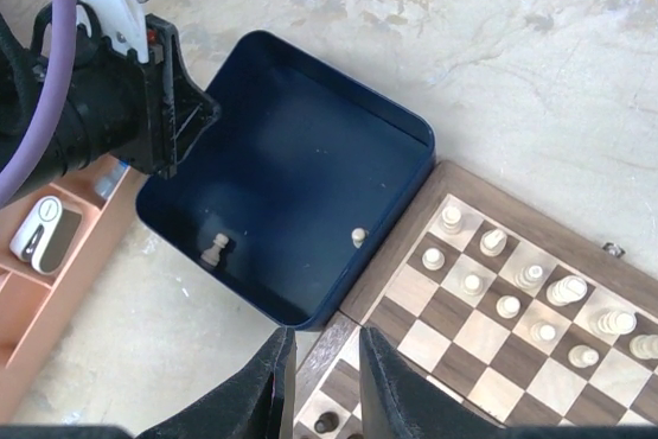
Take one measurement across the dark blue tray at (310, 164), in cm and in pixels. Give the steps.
Physical span ~ 20.0 cm
Opposite edges: (217, 278), (353, 80)
Span in the image = sqrt((353 - 217)**2 + (278 - 80)**2) = 240 px
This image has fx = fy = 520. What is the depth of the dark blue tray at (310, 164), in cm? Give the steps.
Distance from the camera = focal length * physical span / span in the image = 520 * 20.0 / 240 = 43.3 cm
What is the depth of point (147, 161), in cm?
33.6
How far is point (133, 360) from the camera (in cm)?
46.5
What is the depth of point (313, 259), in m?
0.43
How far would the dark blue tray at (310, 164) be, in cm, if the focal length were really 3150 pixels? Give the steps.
Distance from the camera = focal length * physical span / span in the image = 3150 * 20.0 / 240 = 262.5 cm
